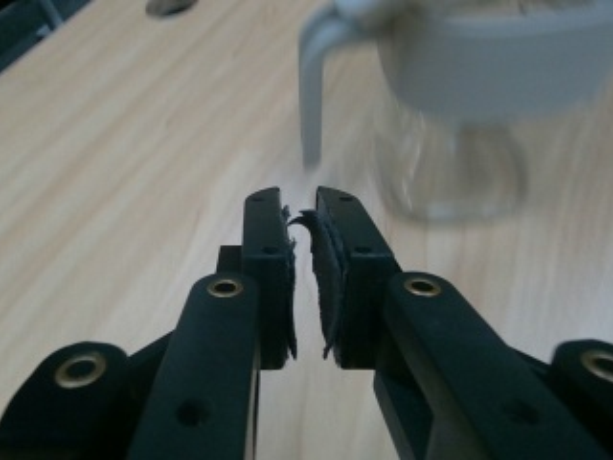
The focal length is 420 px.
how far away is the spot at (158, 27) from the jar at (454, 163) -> 26.2 cm
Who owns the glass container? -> Can't tell from the photo.
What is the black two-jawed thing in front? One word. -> Gripper
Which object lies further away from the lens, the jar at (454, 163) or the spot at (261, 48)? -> The spot at (261, 48)
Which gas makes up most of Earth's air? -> Nitrogen
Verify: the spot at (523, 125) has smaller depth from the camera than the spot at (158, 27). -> Yes
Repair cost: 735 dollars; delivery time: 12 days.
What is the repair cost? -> The repair cost is 735 dollars.
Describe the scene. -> A black gripper with two jaws reaches over a light surface with a wood-grain look. Beyond it, at the upper right, is a blurry clear container with a grey upper part and a grey handle.
